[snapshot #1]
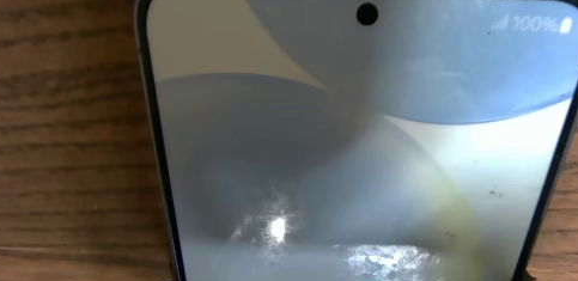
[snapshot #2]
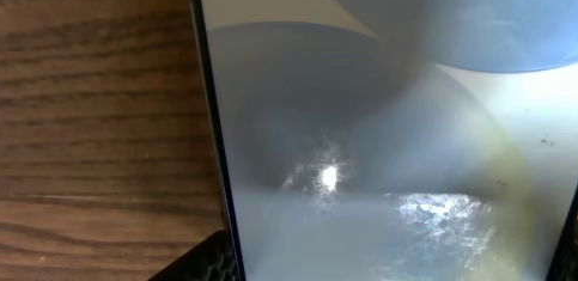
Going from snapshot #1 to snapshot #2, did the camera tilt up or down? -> Down
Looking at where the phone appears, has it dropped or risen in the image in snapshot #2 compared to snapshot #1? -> Risen
